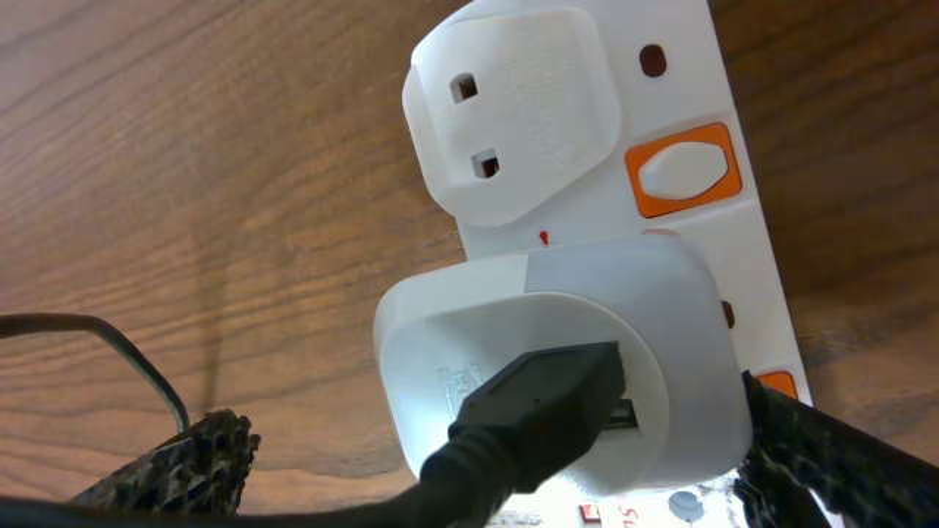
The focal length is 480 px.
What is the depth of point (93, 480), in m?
0.259
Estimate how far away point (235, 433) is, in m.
0.096
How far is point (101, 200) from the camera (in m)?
0.220
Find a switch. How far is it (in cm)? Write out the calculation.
Location: (685, 167)
Edge pixels: (640, 170), (726, 170)
Apparent size = 726 - 640 = 86 px
True size ≈ 1.8 cm
Depth = focal length · true size / apparent size = 480 · 1.8 / 86 = 10.0 cm
